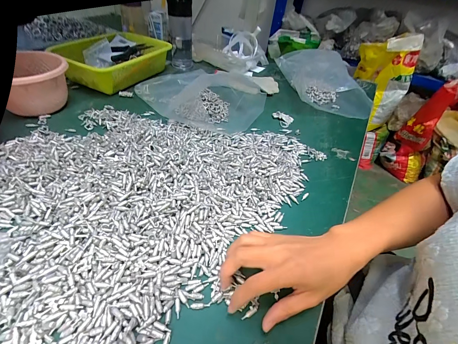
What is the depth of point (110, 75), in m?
0.618
